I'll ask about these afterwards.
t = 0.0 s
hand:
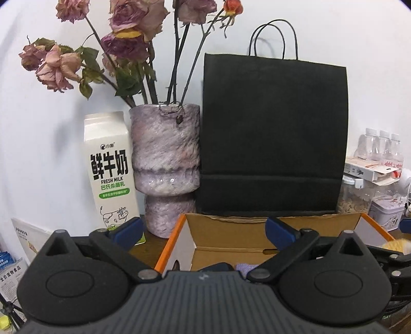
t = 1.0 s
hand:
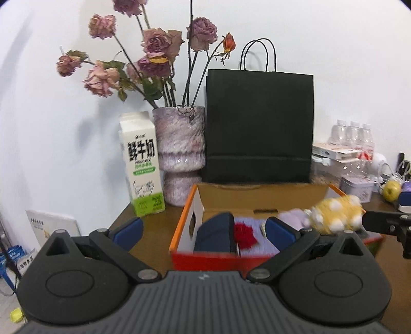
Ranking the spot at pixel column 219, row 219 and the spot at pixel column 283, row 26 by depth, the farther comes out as the spot at pixel column 283, row 26.
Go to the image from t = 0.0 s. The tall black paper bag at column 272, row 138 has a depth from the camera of 28.5 cm.
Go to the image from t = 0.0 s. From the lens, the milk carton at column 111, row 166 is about 26.7 cm away.
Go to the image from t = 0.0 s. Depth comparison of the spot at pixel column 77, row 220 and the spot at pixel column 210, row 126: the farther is the spot at pixel column 77, row 220.
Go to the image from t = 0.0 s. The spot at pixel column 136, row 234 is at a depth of 12.3 cm.
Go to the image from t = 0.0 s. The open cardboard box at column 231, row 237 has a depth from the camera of 29.6 cm.
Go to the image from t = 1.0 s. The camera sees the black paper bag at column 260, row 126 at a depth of 40.9 cm.
